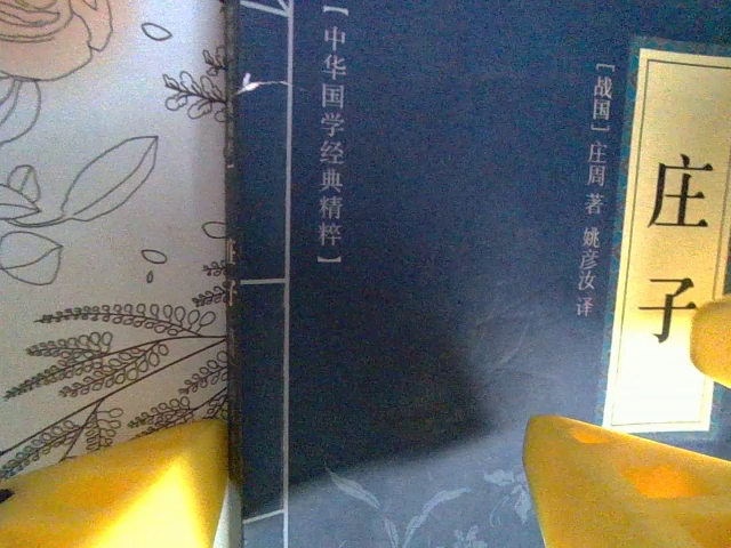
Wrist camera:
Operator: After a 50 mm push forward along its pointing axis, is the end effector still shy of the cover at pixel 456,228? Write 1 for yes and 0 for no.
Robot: 0
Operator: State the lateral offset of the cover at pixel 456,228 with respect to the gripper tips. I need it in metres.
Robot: right: 0.017 m
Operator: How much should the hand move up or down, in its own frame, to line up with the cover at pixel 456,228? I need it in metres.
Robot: up: 0.039 m
